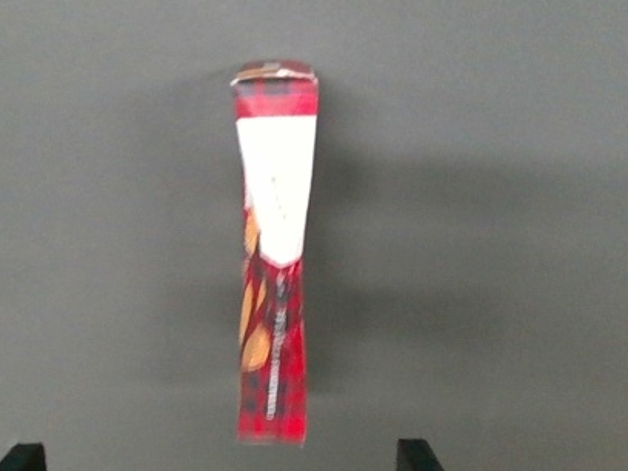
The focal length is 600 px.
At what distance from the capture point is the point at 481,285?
0.437 metres

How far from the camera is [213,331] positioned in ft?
1.455

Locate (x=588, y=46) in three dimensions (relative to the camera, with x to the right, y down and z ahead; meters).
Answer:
(0.169, -0.116, 0.388)

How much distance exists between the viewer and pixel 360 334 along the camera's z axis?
447mm

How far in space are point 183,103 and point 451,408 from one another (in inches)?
11.96

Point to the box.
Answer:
[273, 279]

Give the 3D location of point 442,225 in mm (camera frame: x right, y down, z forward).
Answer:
(88, -7, 422)

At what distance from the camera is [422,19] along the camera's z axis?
1.243 feet

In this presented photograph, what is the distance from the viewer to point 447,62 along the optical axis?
0.387m

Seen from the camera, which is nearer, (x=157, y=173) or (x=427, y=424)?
(x=157, y=173)

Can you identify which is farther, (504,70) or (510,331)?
(510,331)

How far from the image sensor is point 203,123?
0.394 meters

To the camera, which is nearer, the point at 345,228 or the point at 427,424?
the point at 345,228

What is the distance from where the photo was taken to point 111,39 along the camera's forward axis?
0.374 metres

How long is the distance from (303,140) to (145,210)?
0.527ft

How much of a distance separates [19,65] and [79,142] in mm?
61

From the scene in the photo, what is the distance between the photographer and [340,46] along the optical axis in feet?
1.253

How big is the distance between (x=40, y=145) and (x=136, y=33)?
0.332ft
